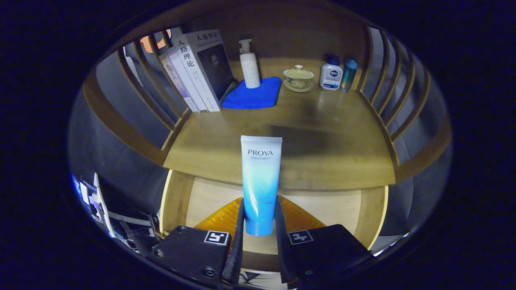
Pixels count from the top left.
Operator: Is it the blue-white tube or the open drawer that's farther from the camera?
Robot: the open drawer
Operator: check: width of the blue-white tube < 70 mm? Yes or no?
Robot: yes
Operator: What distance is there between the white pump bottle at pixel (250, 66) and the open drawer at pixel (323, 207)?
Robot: 450 mm
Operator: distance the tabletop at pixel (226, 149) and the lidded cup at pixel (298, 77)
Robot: 259 mm
